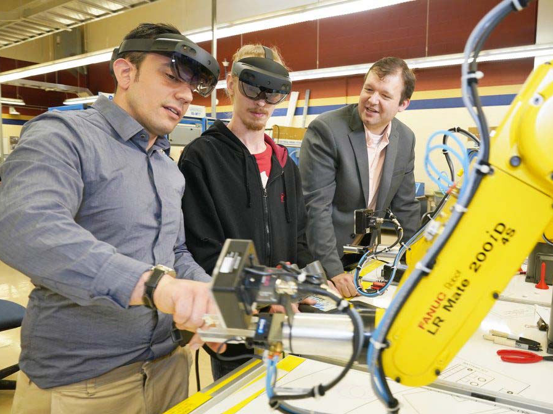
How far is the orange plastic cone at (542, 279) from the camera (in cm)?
232.8
